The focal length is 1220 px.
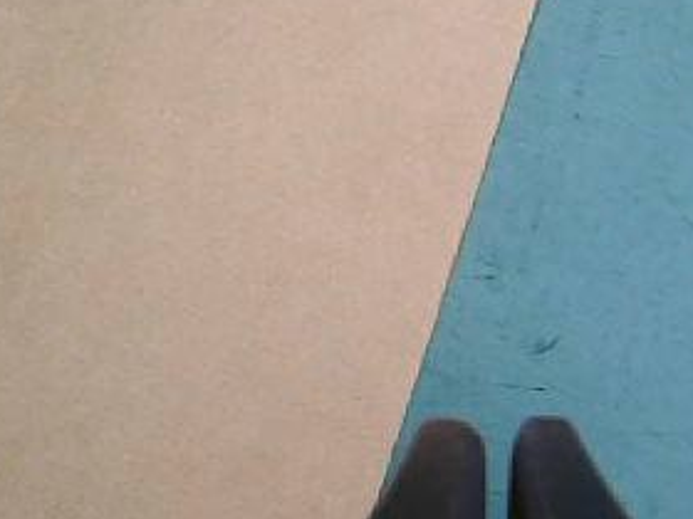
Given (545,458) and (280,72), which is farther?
(280,72)

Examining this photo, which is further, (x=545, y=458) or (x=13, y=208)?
(x=13, y=208)

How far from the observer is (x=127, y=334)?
1.032 feet

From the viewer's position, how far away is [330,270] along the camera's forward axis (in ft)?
1.036

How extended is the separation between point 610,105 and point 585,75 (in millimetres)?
11

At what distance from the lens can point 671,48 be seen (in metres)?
0.325

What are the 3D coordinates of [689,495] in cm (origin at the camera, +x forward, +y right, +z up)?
(30.0, 8.5, -5.9)

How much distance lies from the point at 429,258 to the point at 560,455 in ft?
0.680

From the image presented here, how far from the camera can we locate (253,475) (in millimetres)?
305

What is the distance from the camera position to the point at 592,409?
0.306 meters

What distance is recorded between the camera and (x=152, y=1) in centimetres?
33.4

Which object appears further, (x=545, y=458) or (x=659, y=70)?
(x=659, y=70)

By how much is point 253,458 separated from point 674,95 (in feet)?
0.477

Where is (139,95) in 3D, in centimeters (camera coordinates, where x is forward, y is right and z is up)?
(32.8, -5.4, 4.4)

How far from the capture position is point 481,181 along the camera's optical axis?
1.048ft

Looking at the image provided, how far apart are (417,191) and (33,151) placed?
0.099 m

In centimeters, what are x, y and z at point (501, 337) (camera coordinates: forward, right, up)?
(31.1, 3.9, -2.0)

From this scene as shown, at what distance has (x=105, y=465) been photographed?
307 millimetres

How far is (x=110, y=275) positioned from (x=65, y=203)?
0.022 m

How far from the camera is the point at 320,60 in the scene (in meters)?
0.328

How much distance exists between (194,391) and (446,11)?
0.121 metres
